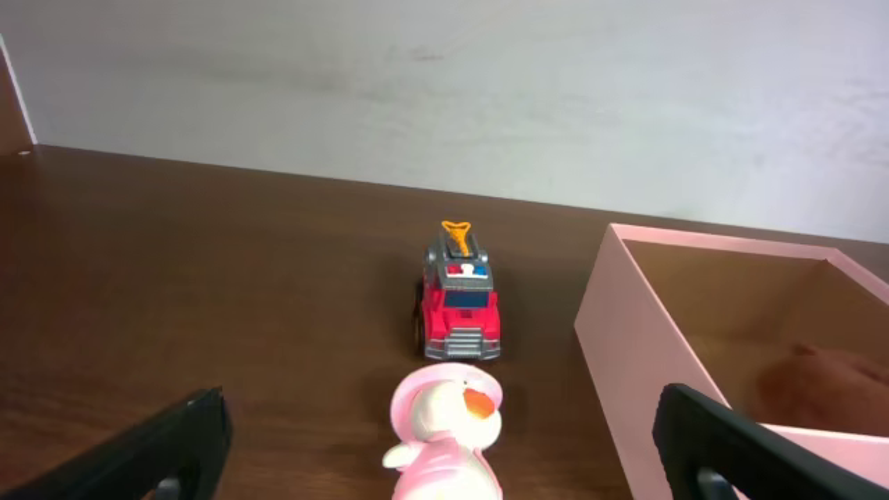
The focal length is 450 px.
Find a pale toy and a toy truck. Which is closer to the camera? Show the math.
Pale toy: pixel (449, 395), depth ~ 25.2 cm
Toy truck: pixel (454, 307), depth ~ 31.8 cm
Compare the depths: 25.2 < 31.8
Closer to the camera: pale toy
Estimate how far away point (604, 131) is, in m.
0.58
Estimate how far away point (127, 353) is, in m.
0.32
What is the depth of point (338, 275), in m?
0.43
